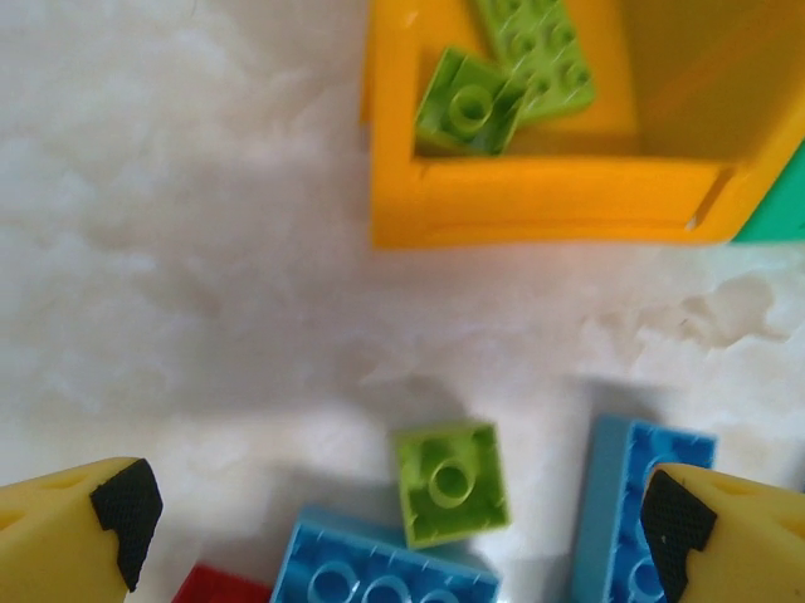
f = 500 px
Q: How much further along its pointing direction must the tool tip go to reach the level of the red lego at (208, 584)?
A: 2.7 cm
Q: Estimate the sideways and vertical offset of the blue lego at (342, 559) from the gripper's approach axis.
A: left: 1.6 cm / down: 5.9 cm
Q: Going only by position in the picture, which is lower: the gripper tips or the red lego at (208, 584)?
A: the red lego at (208, 584)
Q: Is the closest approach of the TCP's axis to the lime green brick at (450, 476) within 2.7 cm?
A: no
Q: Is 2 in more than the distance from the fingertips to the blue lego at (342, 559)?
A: no
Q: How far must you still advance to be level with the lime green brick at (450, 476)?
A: 4.6 cm
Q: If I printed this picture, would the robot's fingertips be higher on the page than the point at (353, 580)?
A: yes
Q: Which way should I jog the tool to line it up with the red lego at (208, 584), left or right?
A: left
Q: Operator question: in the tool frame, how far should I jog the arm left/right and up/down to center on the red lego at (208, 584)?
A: left: 5.8 cm / down: 7.0 cm
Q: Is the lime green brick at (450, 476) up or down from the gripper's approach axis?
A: down
